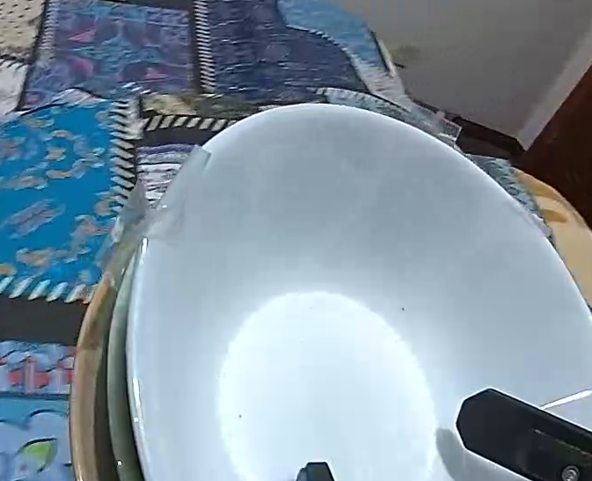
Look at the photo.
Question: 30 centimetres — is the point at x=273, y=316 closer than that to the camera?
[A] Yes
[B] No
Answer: A

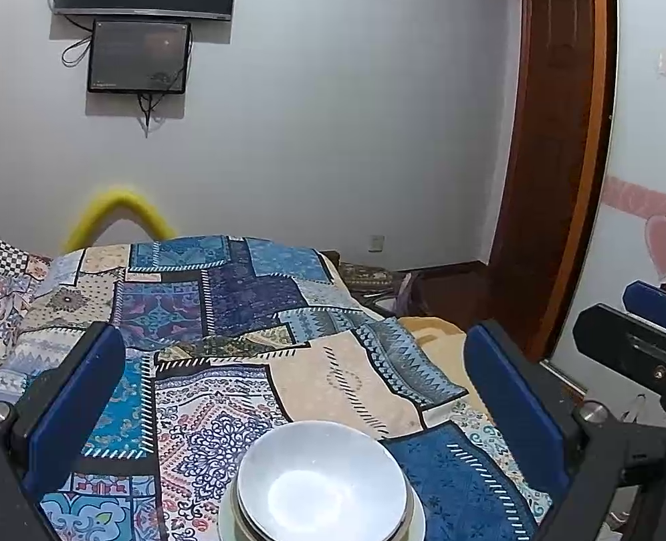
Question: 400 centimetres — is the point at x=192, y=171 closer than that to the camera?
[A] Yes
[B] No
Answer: A

